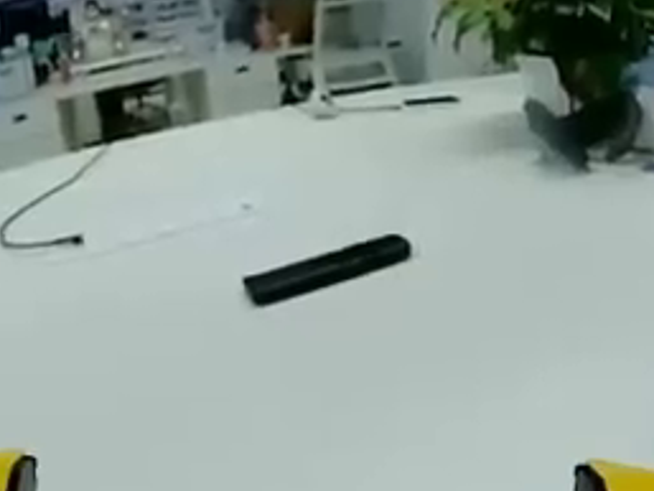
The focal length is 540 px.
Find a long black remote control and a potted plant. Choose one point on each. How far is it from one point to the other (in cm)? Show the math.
Long black remote control: pixel (316, 273), depth ≈ 45.0 cm
Potted plant: pixel (576, 19), depth ≈ 67.2 cm
Difference across the image ≈ 48.7 cm
Depth difference = 67.2 − 45.0 = 22.2 cm
Distance = √(difference across the image² + depth difference²) = √(48.7² + 22.2²) = 53.5 cm
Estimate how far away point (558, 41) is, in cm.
70.3
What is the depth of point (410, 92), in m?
1.218
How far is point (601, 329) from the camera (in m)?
0.333
